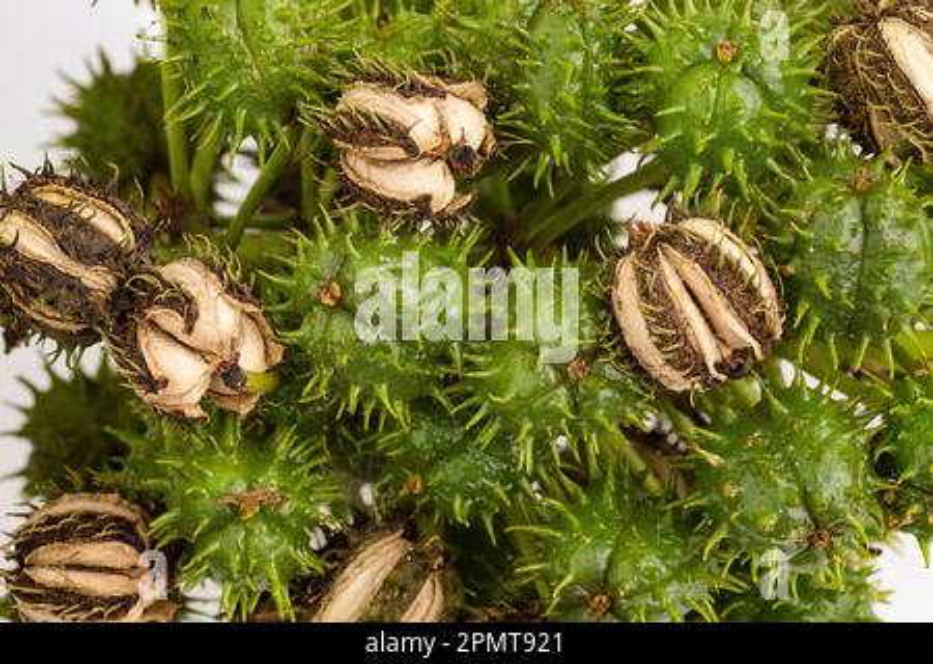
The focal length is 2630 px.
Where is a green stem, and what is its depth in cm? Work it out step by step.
Location: (596, 202)
Opposite edges: (529, 237), (666, 167)
Span in pixels = √((666 - 529)² + (237 - 167)²) = 154 px
Physical span ≈ 1.9 cm
Depth = focal length × physical span / span in pixels = 2630 × 1.9 / 154 = 32.4 cm
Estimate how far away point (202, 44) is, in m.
0.290
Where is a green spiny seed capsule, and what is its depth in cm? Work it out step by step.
Location: (237, 503)
Opposite edges: (121, 432), (322, 569)
Span in pixels = √((322 - 121)² + (569 - 432)²) = 243 px
Physical span ≈ 2.7 cm
Depth = focal length × physical span / span in pixels = 2630 × 2.7 / 243 = 29.2 cm
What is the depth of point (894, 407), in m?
0.291
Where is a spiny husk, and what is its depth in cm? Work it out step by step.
Location: (193, 341)
Opposite edges: (127, 291), (258, 393)
Span in pixels = √((258 - 127)² + (393 - 291)²) = 166 px
Physical span ≈ 1.8 cm
Depth = focal length × physical span / span in pixels = 2630 × 1.8 / 166 = 28.5 cm
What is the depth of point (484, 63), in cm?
29.3
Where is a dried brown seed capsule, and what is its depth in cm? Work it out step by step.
Location: (693, 303)
Opposite edges: (639, 225), (741, 372)
Span in pixels = √((741 - 639)² + (372 - 225)²) = 179 px
Physical span ≈ 1.9 cm
Depth = focal length × physical span / span in pixels = 2630 × 1.9 / 179 = 27.9 cm
